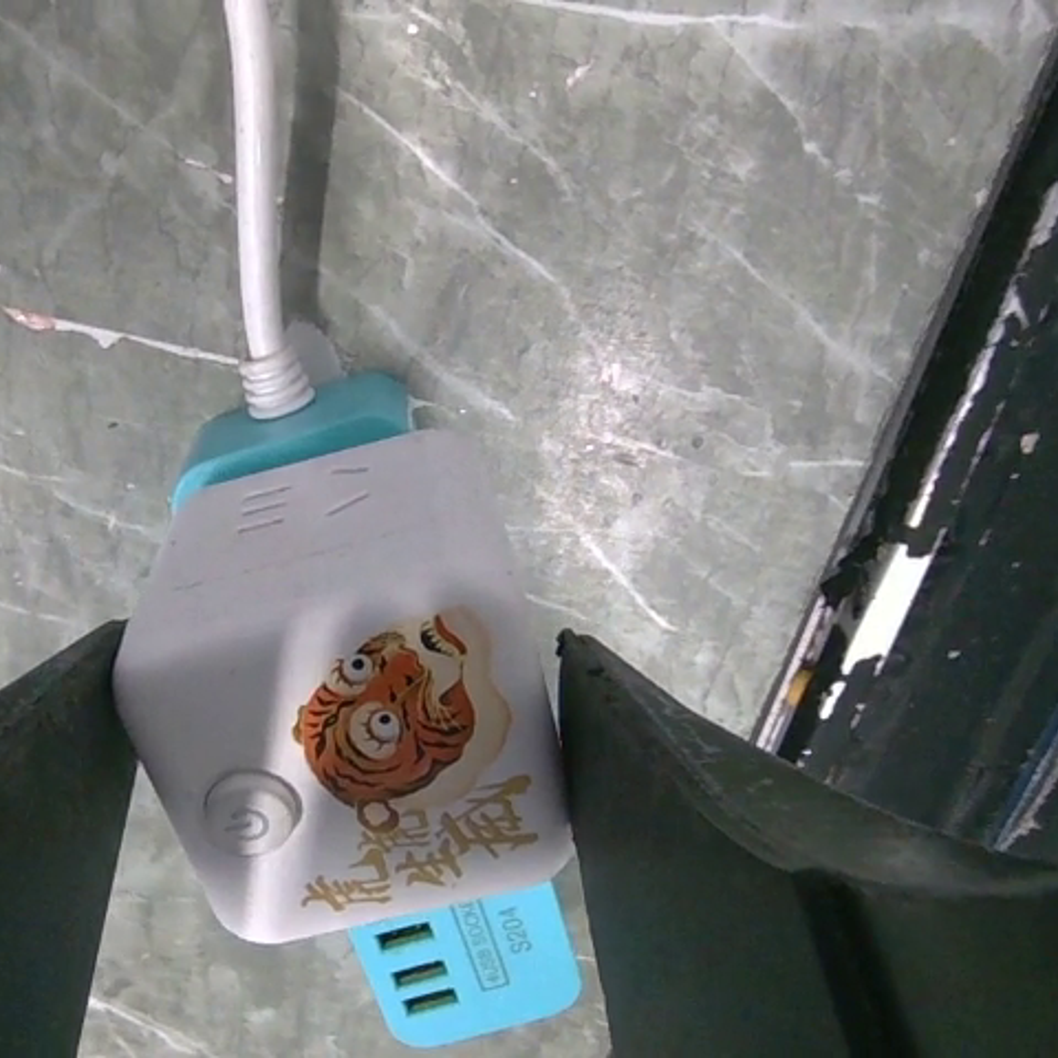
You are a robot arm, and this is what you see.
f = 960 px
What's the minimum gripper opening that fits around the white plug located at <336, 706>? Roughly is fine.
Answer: roughly 54 millimetres
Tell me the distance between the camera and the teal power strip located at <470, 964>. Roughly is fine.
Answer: roughly 224 millimetres
